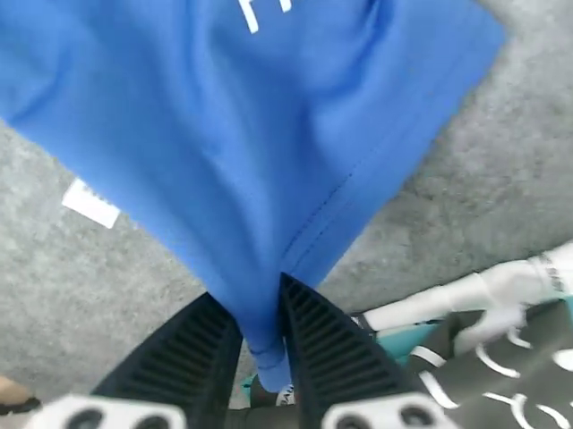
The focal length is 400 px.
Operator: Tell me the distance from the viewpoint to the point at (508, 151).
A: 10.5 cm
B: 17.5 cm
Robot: B
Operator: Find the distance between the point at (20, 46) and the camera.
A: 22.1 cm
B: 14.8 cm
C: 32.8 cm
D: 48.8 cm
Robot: B
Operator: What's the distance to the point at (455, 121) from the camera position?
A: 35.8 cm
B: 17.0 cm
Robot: B
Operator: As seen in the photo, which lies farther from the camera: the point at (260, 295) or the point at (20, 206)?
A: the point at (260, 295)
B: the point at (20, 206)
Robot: B
